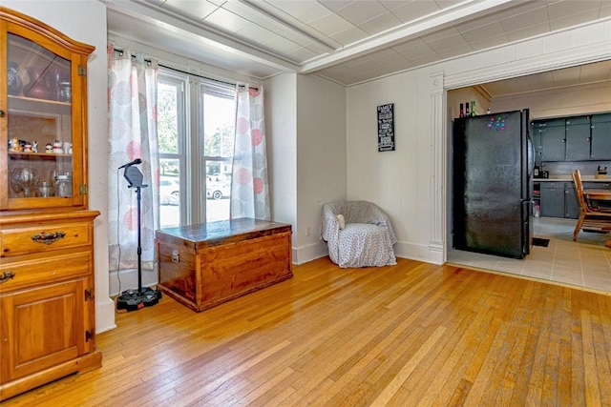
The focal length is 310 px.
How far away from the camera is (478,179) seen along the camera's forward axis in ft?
13.9

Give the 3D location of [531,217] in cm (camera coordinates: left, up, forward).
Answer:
(-314, -20, 430)

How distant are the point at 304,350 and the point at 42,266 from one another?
1.55 m

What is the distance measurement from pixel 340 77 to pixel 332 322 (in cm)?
328

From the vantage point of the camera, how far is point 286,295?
2939 mm

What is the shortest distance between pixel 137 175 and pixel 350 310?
6.94 feet

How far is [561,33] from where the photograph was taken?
2.99m

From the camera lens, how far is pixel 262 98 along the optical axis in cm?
404

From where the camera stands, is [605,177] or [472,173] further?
[605,177]

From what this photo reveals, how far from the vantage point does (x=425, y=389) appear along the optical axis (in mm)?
1637

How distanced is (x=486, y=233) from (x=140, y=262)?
423 centimetres

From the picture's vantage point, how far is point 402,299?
2.81 meters

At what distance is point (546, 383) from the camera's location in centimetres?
166

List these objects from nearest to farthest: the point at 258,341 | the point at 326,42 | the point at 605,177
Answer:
the point at 258,341 → the point at 326,42 → the point at 605,177

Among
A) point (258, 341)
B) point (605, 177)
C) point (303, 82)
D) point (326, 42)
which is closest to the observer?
point (258, 341)

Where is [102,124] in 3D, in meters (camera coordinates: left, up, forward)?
(1.48, 0.58, 2.25)

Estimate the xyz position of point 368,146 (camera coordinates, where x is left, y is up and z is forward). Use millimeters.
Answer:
(-916, 839, 4535)

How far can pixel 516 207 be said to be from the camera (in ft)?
12.9

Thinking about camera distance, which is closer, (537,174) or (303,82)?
(303,82)

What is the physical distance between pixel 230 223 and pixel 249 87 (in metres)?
1.76

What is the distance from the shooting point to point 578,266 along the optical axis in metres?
3.70

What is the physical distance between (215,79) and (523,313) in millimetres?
3860

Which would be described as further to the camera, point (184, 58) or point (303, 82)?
point (303, 82)
